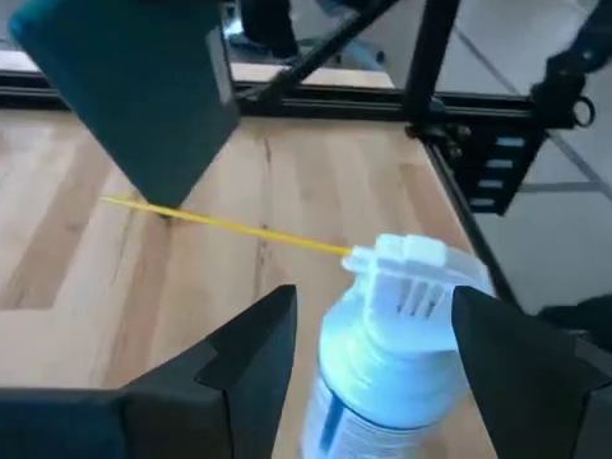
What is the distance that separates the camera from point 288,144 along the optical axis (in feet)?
1.895

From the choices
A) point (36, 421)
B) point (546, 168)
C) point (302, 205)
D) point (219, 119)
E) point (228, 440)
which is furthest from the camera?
point (546, 168)

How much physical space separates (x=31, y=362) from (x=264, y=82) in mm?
488

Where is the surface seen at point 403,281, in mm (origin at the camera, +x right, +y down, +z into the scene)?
(34, 18, 142)

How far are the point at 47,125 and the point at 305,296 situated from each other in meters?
0.432

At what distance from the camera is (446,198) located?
51.9 cm

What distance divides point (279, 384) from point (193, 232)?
1.221 feet

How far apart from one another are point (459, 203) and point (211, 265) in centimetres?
31.4

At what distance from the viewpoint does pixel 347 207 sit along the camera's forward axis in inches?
19.34

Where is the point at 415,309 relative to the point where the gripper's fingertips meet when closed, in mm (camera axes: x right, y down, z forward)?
(22, 9, 39)

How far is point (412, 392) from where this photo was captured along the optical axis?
0.513 feet

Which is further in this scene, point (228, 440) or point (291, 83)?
point (291, 83)

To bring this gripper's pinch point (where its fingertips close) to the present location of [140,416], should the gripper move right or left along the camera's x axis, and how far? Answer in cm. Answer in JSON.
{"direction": "left", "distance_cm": 3.4}

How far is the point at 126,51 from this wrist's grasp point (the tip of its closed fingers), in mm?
180

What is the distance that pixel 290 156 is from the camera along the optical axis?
1.836 ft

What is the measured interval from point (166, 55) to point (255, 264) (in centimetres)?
22.8

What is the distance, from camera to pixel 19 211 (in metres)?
0.451

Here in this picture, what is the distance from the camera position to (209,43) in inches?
10.30

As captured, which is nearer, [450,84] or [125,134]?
[125,134]

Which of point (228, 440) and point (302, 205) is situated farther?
point (302, 205)

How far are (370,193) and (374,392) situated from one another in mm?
376

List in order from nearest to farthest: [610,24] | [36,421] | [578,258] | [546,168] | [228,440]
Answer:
[36,421] → [228,440] → [610,24] → [578,258] → [546,168]

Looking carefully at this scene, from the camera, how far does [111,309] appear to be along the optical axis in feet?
1.214

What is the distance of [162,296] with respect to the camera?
0.383 metres

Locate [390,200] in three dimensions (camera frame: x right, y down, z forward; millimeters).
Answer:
(106, -36, 508)

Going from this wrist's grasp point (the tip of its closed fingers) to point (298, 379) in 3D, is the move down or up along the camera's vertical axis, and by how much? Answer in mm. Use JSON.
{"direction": "down", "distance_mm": 101}

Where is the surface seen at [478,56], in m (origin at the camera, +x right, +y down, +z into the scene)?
(1.342, -1.341, 3.109)
